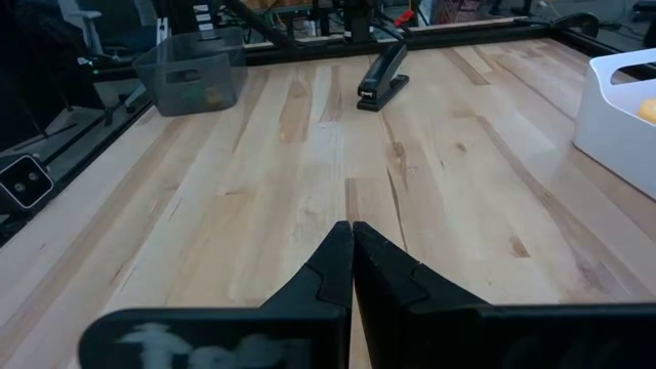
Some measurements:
Query: What is the distance between the camera and point (188, 213)?
A. 12.4 inches
B. 22.1 inches
C. 39.2 inches
Result: A. 12.4 inches
Query: What's the distance to point (575, 113) from the camera position?
A. 48.9 inches
B. 86.8 inches
C. 15.5 inches
D. 27.6 inches
Result: C. 15.5 inches
Query: Tell me if point (368, 261) is farther away than point (334, 69).
A. No
B. Yes
Result: A. No
Query: Please tell me the depth of point (96, 174) as seen from the camera.
A. 15.3 inches
B. 42.1 inches
C. 25.4 inches
Result: A. 15.3 inches
Query: Out of point (323, 41) and point (353, 76), which one is the farther away?
A. point (323, 41)
B. point (353, 76)
Result: A. point (323, 41)
Query: Now find how far point (334, 69) is from point (575, 113).
A. 14.8 inches
B. 7.1 inches
C. 30.5 inches
D. 63.1 inches
Result: A. 14.8 inches
